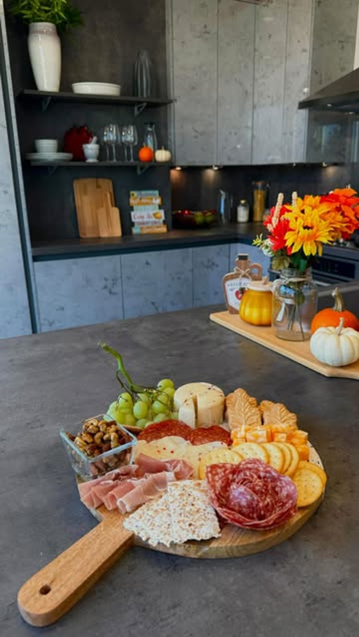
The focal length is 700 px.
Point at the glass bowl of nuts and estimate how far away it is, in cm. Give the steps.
Location: (98, 447)
Opposite edges: (67, 455), (135, 438)
Size in the image = √((135 − 67)² + (455 − 438)²) = 70 px
Real size ≈ 9.0 cm
Depth = focal length × real size / size in the image = 700 × 9.0 / 70 = 90.0 cm
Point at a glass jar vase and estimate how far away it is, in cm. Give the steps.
Location: (294, 304)
Opposite edges: (291, 340), (296, 270)
Size in the image = √((296 − 291)² + (340 − 270)²) = 70 px
Real size ≈ 14.2 cm
Depth = focal length × real size / size in the image = 700 × 14.2 / 70 = 142.0 cm
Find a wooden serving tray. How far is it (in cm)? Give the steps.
Location: (116, 541)
Opposite edges: (19, 590), (318, 506)
Size in the image = √((318 − 19)² + (590 − 506)²) = 311 px
Real size ≈ 34.9 cm
Depth = focal length × real size / size in the image = 700 × 34.9 / 311 = 78.6 cm
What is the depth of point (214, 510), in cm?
83.8
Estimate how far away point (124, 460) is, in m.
0.907
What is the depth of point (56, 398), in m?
1.178
